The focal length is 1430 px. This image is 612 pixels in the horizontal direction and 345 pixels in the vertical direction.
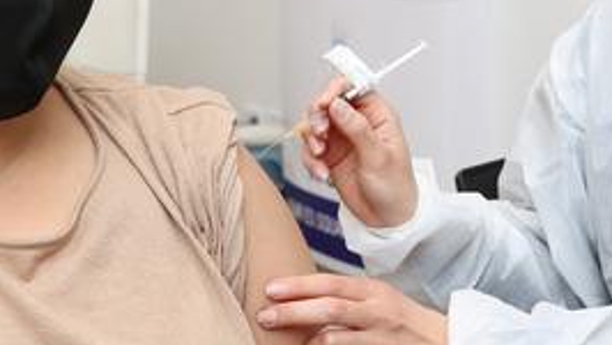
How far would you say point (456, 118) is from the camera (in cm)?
352

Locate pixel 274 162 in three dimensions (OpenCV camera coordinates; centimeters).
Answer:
(-10, -3, 440)

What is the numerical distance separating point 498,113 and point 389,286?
7.35 ft

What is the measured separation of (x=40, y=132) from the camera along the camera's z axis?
1.28 metres

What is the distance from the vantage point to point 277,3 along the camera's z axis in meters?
4.70

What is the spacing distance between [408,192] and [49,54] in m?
0.43

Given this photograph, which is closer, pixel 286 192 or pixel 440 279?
pixel 440 279

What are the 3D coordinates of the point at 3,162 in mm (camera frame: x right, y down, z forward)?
(-261, -9, 1239)

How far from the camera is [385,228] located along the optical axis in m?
1.48

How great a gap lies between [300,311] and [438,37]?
2.28m

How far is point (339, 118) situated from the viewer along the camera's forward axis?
1444 mm

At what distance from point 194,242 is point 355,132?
27cm

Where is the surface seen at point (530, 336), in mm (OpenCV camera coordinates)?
(200, 146, 1272)

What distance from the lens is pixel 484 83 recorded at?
11.7ft

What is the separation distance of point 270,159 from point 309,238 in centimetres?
55

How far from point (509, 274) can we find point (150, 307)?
46 centimetres

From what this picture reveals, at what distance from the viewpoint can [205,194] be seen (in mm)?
1291

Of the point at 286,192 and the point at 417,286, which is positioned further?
the point at 286,192

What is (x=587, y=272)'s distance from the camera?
1531 mm

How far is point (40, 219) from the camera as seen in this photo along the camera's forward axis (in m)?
1.21
